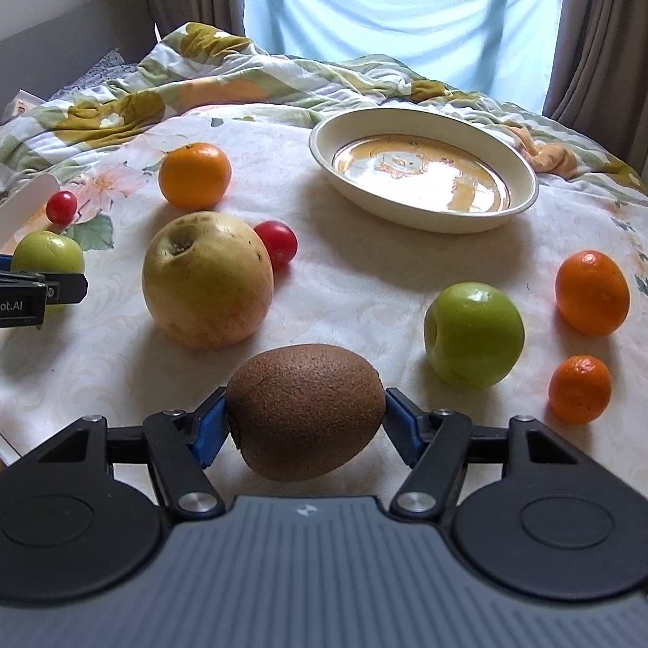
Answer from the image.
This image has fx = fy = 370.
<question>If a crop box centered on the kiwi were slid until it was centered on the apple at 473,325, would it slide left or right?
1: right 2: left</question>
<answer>1</answer>
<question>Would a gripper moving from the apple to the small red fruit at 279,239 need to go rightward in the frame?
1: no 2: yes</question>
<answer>1</answer>
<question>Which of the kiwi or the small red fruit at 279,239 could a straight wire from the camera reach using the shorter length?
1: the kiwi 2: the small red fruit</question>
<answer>1</answer>
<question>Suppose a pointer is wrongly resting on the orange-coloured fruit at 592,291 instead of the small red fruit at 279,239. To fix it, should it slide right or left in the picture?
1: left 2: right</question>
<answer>1</answer>
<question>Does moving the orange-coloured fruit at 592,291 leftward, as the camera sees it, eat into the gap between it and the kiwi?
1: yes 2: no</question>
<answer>1</answer>
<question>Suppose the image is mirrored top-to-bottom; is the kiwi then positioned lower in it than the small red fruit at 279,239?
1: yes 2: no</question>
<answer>2</answer>
